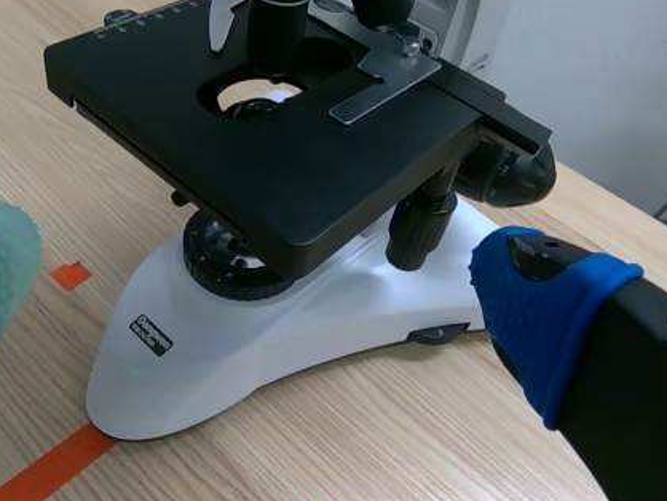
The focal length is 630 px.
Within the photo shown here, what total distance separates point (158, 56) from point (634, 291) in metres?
0.211

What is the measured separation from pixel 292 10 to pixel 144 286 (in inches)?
6.52

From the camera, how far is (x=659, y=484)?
0.080m

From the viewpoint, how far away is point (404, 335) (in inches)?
15.46

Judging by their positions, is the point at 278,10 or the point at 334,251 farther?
the point at 278,10

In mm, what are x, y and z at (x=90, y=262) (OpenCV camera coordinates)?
(-160, 8, 404)

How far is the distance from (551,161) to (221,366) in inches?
8.02

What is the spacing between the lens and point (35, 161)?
1.487 ft

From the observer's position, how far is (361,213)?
21.8 centimetres

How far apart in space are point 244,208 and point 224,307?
0.391 feet

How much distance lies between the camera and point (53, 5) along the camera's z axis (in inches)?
23.64

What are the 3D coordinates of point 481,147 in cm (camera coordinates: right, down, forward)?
(7.4, -5.2, 31.9)

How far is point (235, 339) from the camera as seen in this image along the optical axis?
1.024 ft

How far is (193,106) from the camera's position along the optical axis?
0.762 ft

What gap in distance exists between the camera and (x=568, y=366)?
0.319 feet

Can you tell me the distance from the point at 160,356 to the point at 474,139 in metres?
0.181

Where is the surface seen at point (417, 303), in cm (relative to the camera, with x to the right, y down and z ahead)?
(4.9, 3.1, 37.3)

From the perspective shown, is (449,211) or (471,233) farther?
(471,233)

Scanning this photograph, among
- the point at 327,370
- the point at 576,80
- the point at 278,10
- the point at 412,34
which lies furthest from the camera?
the point at 576,80

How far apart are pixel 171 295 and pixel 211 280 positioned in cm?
2.6

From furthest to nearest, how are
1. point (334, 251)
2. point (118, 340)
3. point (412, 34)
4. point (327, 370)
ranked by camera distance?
point (327, 370) > point (118, 340) > point (412, 34) > point (334, 251)

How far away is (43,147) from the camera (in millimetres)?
466

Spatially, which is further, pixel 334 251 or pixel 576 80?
pixel 576 80
